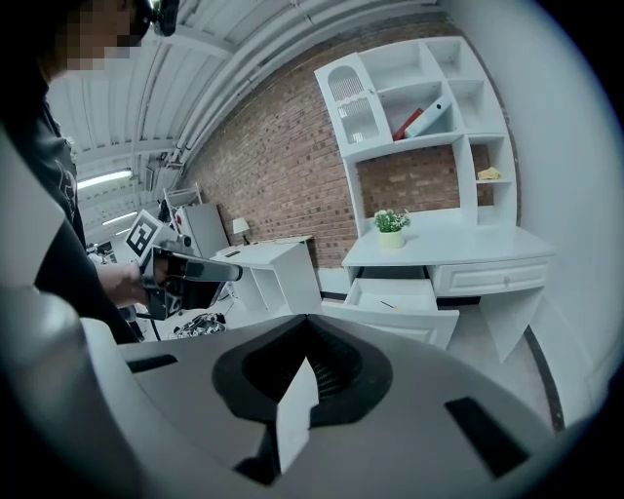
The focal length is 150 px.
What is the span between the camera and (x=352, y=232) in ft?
4.11

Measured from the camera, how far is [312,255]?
1.56m

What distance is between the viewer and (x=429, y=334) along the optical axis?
29.2cm

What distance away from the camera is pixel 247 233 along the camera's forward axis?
201.2 cm

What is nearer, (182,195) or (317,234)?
(317,234)

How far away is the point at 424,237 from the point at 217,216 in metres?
2.56

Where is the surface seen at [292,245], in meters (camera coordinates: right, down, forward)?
(-0.140, 0.015, 1.290)

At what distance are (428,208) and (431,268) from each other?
0.60 meters

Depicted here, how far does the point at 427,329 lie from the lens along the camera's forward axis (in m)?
0.29

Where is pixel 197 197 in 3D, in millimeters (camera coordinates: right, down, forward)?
(-2112, -884, 2364)

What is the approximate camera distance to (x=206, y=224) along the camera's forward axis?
1.95m

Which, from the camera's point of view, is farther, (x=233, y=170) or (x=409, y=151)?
(x=233, y=170)

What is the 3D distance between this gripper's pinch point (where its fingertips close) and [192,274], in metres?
0.16

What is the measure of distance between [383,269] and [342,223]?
1.911ft

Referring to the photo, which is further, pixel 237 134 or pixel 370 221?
pixel 237 134

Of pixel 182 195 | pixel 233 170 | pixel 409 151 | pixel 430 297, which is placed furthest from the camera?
pixel 182 195

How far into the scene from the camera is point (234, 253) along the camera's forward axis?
1523 millimetres

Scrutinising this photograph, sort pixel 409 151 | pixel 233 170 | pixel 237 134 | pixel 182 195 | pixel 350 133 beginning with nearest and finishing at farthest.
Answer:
1. pixel 350 133
2. pixel 409 151
3. pixel 237 134
4. pixel 233 170
5. pixel 182 195

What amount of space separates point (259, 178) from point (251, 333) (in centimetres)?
176.1

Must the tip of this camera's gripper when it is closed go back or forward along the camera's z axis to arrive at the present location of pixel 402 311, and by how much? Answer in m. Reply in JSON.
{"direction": "forward", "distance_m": 0.223}

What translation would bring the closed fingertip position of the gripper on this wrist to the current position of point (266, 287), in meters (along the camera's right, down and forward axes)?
(-0.376, 0.363, 1.205)

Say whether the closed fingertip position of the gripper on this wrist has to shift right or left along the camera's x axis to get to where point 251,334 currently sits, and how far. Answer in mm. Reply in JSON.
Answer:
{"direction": "left", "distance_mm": 25}

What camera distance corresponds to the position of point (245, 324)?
4.794ft

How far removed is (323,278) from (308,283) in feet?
0.72

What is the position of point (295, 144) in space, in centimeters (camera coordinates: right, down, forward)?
(-11.0, -91.8, 121.4)

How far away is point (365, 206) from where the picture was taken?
1122 millimetres

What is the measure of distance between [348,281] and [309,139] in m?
1.20
